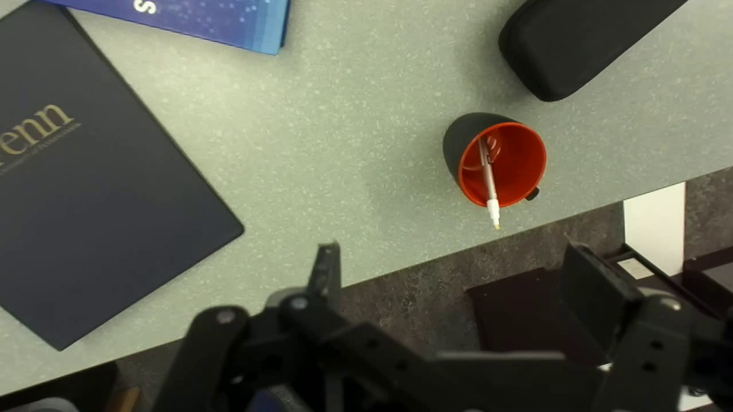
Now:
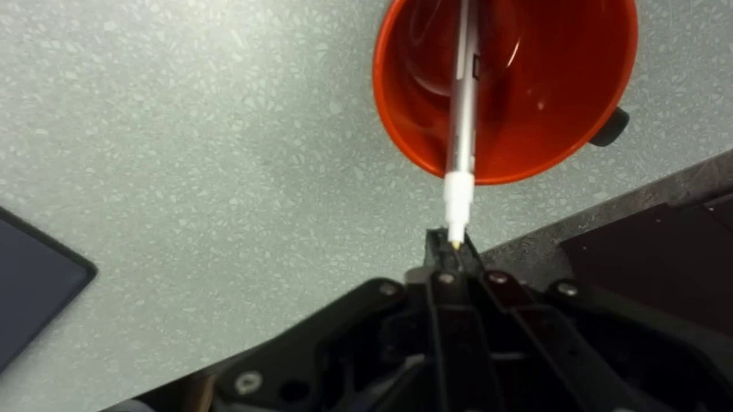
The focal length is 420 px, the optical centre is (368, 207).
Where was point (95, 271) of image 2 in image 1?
[243, 231]
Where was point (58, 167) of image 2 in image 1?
[257, 168]
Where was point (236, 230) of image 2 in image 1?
[337, 219]
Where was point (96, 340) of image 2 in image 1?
[216, 279]
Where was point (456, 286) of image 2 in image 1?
on the gripper
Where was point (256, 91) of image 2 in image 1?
[377, 149]
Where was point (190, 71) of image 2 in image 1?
[349, 134]
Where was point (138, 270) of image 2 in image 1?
[269, 235]
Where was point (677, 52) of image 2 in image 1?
[558, 167]
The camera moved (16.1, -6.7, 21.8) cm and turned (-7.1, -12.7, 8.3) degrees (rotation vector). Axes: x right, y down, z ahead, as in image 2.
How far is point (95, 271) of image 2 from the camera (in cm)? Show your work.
Match in image 1: (243, 231)
Lens distortion: small
Without the rotation = (243, 231) rotated by (7.1, 12.7, -8.3) degrees = (340, 189)
Shift in x = 340 - 95 = 245 px
Pixels from centre = 340 - 368 = -28 px
Depth = (focal length * move right - pixels from centre * move ahead) / shift = (420 * 16.1 - (-28) * 21.8) / 245 = (6762 - (-610.4)) / 245 = 7372.4 / 245 = 30.1 cm
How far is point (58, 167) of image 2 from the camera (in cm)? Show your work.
Match in image 1: (257, 168)
Lens distortion: small
Without the rotation = (257, 168) rotated by (7.1, 12.7, -8.3) degrees = (343, 127)
Shift in x = 343 - 58 = 285 px
Pixels from centre = 343 - 368 = -25 px
Depth = (focal length * move right - pixels from centre * move ahead) / shift = (420 * 16.1 - (-25) * 21.8) / 285 = (6762 - (-545)) / 285 = 7307 / 285 = 25.6 cm
